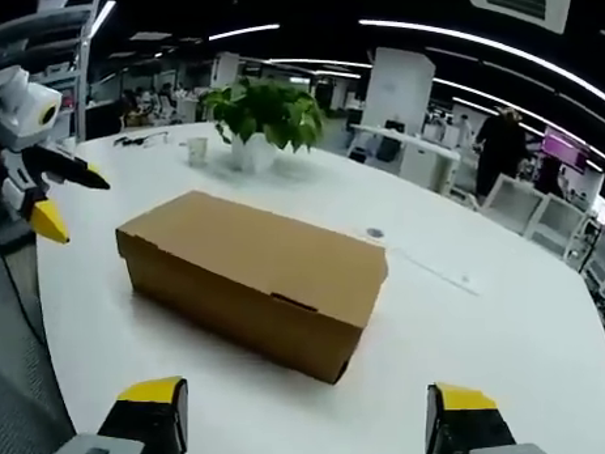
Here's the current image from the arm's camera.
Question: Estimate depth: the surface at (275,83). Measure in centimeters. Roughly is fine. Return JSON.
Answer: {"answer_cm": 69}

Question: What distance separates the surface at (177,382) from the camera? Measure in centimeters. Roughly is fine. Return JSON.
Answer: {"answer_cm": 9}

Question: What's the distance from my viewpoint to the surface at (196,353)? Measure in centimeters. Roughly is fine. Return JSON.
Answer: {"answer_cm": 26}

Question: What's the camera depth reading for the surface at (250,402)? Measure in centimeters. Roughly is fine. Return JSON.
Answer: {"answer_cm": 22}

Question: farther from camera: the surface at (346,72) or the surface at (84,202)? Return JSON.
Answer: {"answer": "surface at (346,72)"}

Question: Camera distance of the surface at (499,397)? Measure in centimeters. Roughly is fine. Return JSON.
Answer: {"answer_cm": 23}

